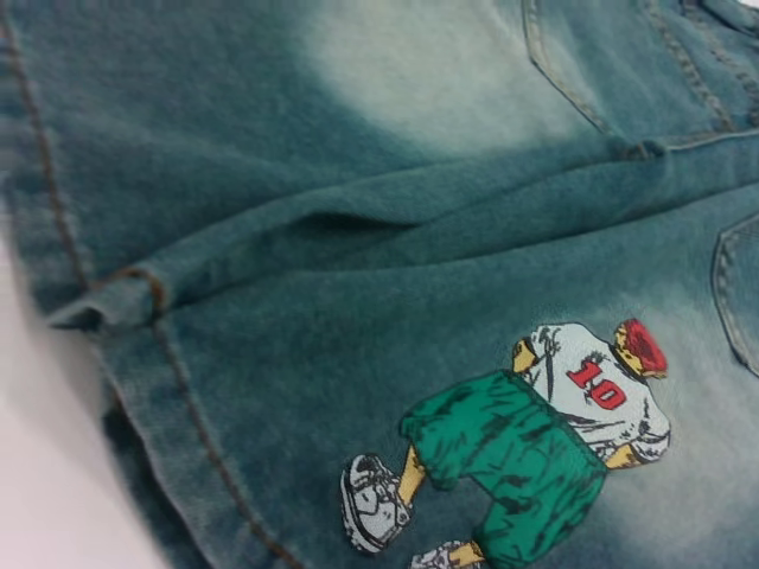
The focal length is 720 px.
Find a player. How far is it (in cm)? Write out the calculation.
Pixel: (539, 432)
Edge pixels: (466, 382), (564, 536)
Apparent size = sqrt((564 - 466)**2 + (536 - 382)**2) = 183 px
Physical size ~ 5.7 cm
Distance = focal length * physical size / apparent size = 720 * 5.7 / 183 = 22.4 cm
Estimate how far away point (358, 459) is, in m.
0.211
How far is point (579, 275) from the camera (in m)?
0.278
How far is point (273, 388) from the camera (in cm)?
20.6
